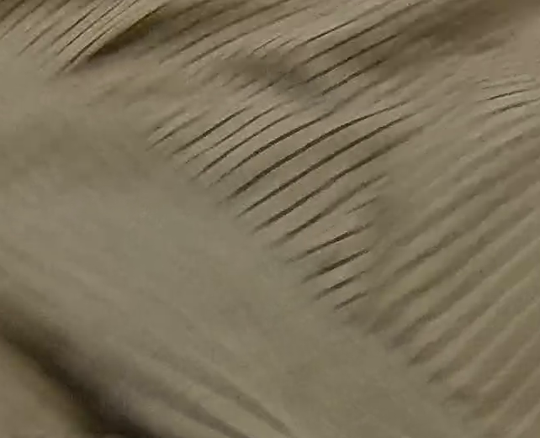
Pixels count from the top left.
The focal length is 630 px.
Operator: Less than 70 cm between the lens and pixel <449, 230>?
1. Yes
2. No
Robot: 1
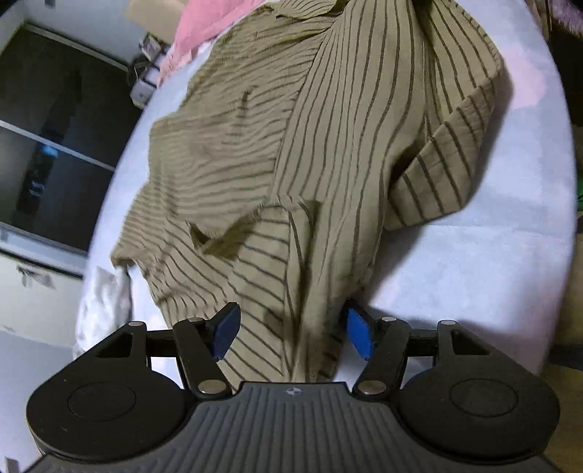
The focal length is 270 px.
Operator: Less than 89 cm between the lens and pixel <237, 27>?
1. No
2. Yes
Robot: 2
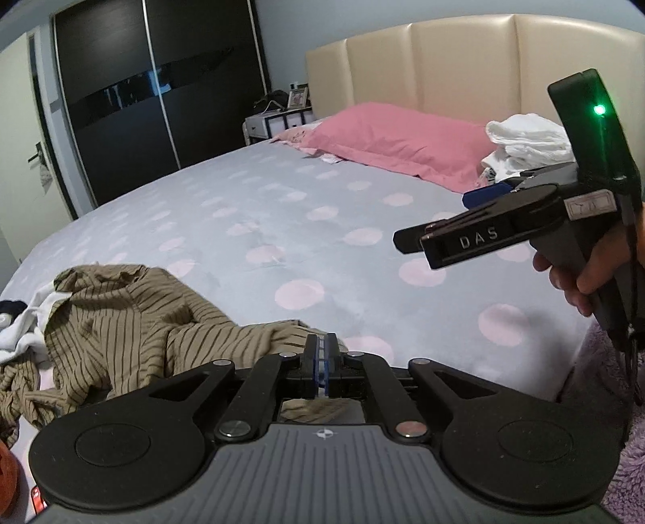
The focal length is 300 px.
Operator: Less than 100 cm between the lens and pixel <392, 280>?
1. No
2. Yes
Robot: 2
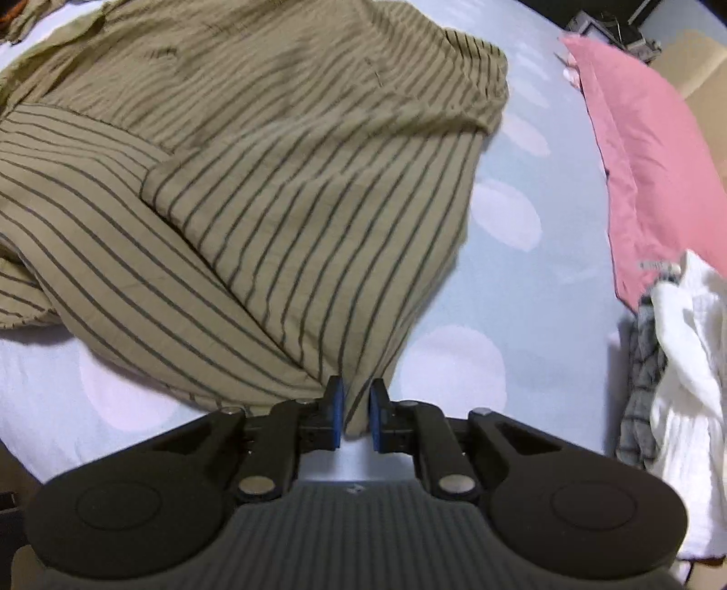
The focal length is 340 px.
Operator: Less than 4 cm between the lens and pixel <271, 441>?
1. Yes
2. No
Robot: 2
